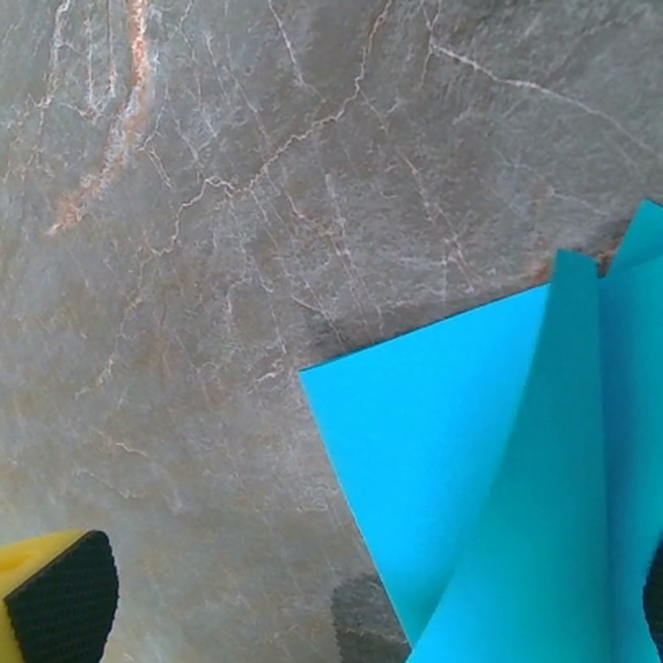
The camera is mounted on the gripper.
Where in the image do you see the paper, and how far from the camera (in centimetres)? <540, 474>, 8.5 cm
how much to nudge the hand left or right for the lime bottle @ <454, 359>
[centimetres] Not in the image.
